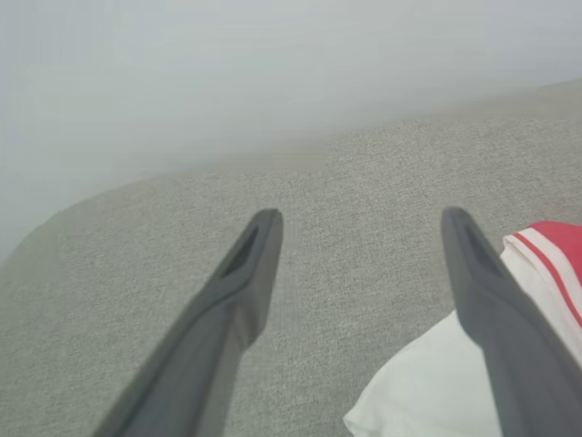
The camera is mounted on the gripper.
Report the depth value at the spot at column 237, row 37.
47.0 centimeters.
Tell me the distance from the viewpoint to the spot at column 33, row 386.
28.4 centimeters.
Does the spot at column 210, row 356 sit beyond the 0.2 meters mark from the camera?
No.
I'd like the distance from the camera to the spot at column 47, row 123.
56.3 centimeters.
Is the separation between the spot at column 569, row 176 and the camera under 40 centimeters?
Yes.
